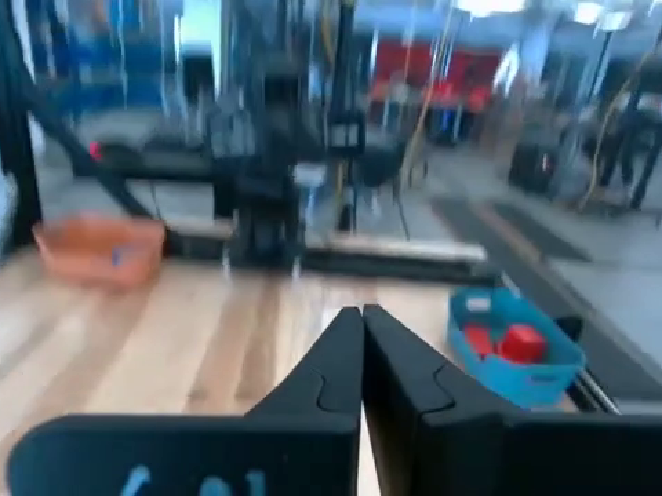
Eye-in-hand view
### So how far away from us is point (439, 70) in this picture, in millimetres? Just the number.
3481

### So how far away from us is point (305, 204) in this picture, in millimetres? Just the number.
680

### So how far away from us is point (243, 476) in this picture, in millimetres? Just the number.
36

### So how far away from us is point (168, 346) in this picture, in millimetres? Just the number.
486

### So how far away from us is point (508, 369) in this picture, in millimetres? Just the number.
446

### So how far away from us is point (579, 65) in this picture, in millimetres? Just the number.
3519

